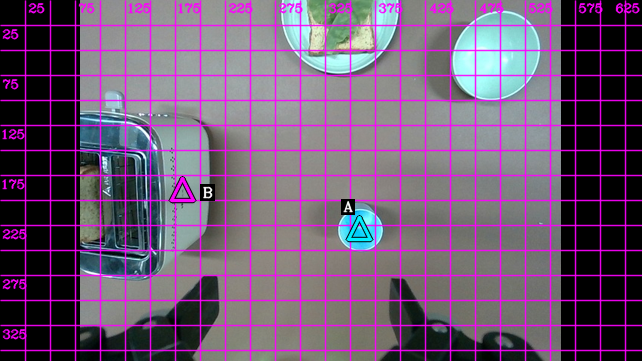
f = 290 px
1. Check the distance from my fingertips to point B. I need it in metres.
approximately 0.374 metres
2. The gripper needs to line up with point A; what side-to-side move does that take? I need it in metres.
0.082 metres to the right
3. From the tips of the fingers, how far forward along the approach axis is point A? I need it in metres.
approximately 0.404 metres
